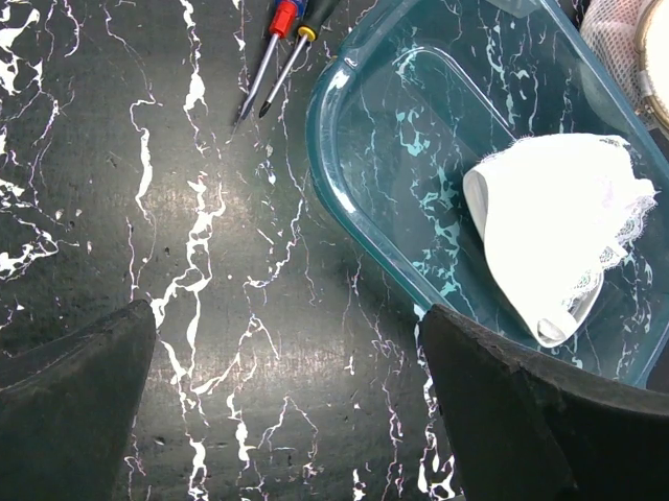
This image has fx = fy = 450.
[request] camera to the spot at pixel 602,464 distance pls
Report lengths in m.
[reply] 0.066 m
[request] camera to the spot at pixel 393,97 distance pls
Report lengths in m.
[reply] 0.395 m
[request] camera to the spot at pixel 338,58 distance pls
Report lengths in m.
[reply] 0.279 m
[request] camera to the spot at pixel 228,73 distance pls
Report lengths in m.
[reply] 0.332 m
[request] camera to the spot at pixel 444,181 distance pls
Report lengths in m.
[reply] 0.416 m
